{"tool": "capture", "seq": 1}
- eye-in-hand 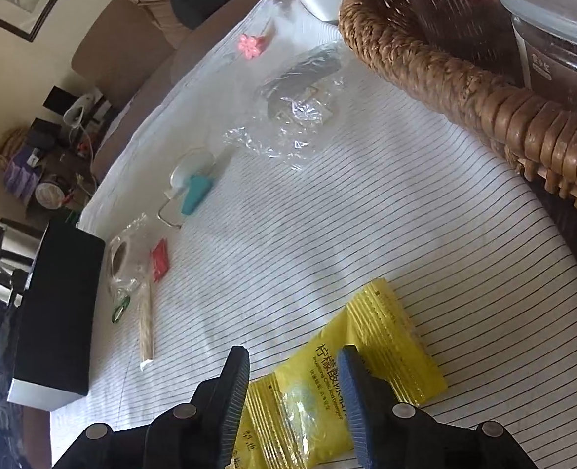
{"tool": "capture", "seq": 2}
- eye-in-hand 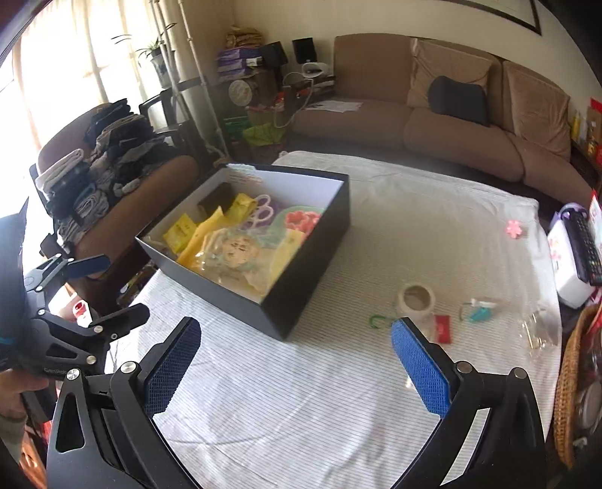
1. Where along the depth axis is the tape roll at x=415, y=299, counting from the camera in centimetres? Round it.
30
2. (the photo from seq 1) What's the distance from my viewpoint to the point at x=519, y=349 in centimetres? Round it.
9
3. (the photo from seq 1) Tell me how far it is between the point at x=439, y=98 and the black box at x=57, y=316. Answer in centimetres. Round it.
49
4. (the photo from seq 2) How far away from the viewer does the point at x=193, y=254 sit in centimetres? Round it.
38
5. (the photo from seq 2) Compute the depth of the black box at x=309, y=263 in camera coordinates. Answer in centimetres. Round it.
31
